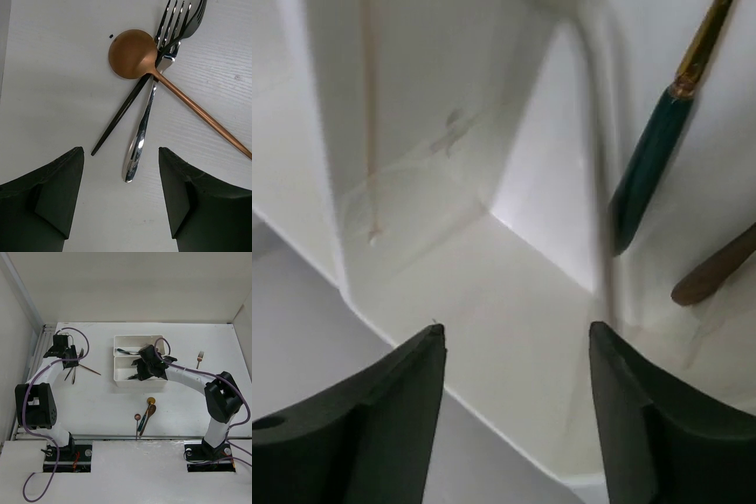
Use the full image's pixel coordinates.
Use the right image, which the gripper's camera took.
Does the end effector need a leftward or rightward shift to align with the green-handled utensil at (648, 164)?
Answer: right
